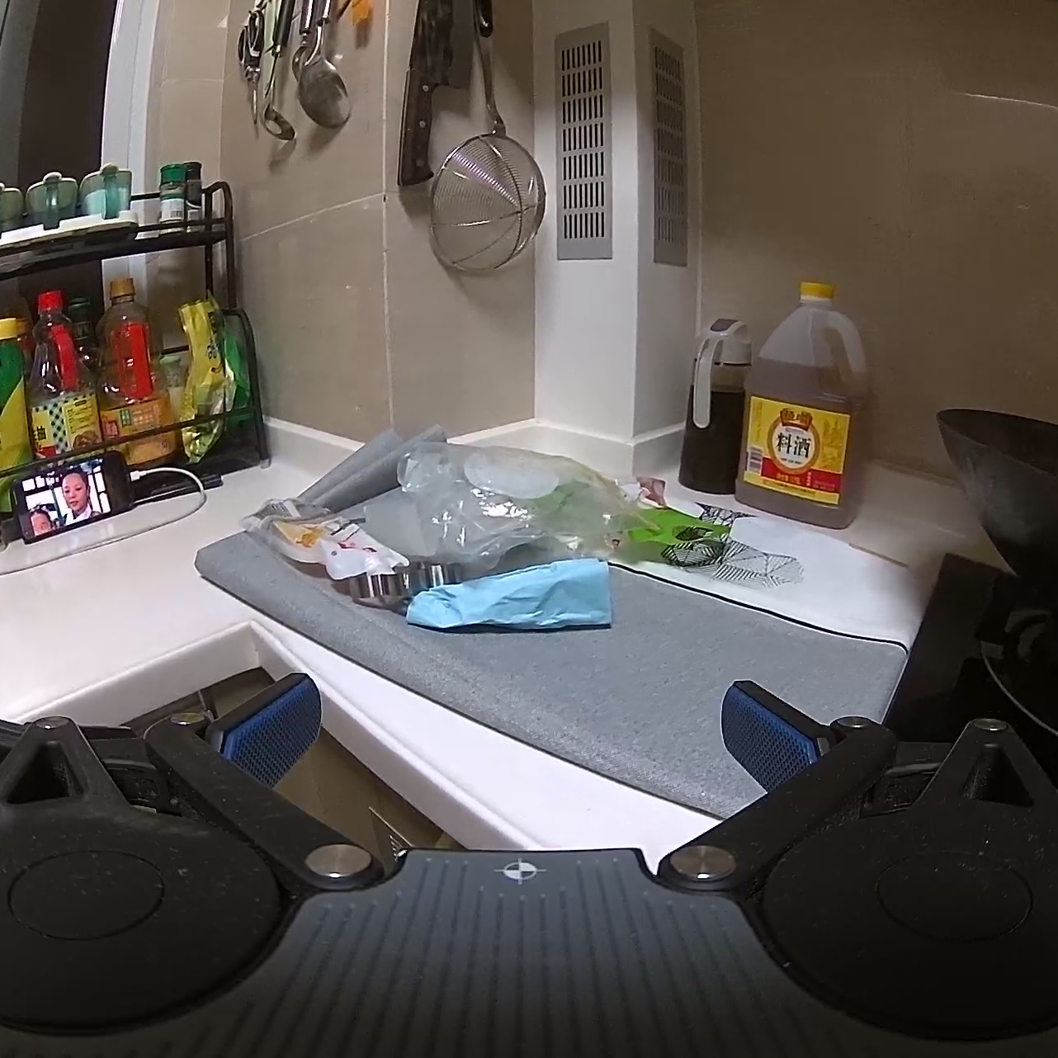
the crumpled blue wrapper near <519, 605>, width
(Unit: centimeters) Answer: About 3.8 centimeters
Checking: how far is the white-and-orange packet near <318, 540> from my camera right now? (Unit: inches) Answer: About 18.1 inches
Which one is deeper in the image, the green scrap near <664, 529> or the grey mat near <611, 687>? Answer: The green scrap
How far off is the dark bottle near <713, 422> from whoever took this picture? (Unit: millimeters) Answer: About 671 millimeters
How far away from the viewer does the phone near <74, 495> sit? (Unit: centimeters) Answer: About 60.3 centimeters
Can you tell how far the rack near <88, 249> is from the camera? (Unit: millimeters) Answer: About 596 millimeters
